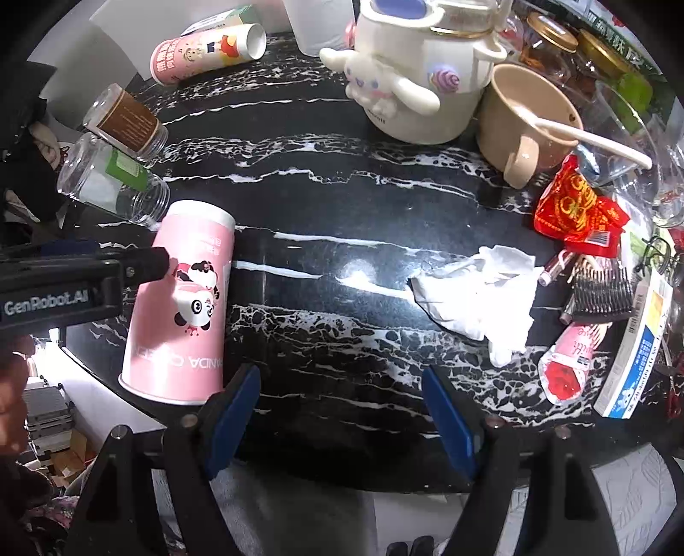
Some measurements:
<question>Which is the closer of the two, the surface at (167, 127) or the cream character pot seen at (419, 81)?</question>
<answer>the cream character pot seen at (419, 81)</answer>
<question>Need depth of the surface at (485, 264) from the camera. Roughly is fine.</question>
<answer>approx. 15 centimetres</answer>
<question>How far into the scene is the surface at (487, 430), counting from the camera? Roughly is fine.</question>
<answer>approx. 7 centimetres</answer>
<question>Which one is more distant from the lens: the surface at (434, 385) or the surface at (398, 384)?</question>
<answer>the surface at (398, 384)</answer>
